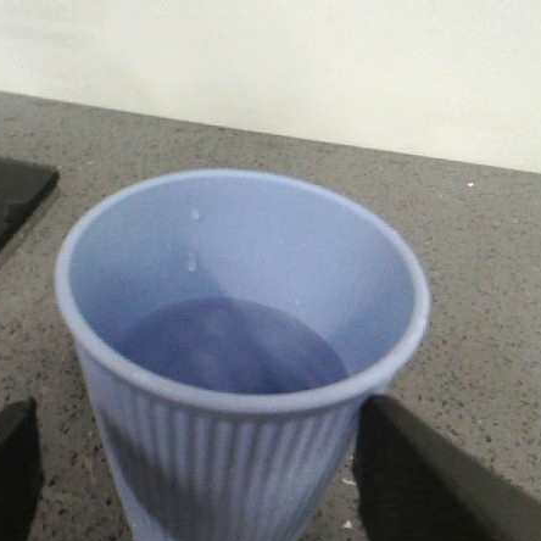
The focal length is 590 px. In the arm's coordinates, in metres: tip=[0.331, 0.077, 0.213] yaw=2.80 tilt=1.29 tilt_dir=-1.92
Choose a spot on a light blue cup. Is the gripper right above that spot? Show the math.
Light blue cup: at (221, 474)
Going straight down, the gripper lands at: (207, 441)
Error right in the picture ≈ 0.003 m
Error up in the picture ≈ -0.002 m
Picture right, in the arm's axes = (cos(yaw), sin(yaw)) = (cos(2.80), sin(2.80)) = (-0.942, 0.335)
Picture up, in the arm's axes = (-sin(yaw), cos(yaw)) = (-0.335, -0.942)
Move = error right · picture right + error up · picture up = 0.003 · (-0.942, 0.335) + (-0.002) · (-0.335, -0.942) = (-0.002, 0.003) m
New position = tip + move = (0.331, 0.077) + (-0.002, 0.003) = (0.329, 0.080) m
Distance to move = √((-0.002)² + 0.003²) = 0.004 m
Lined up (within 0.02 m)? 0.004 < 0.02, so yes
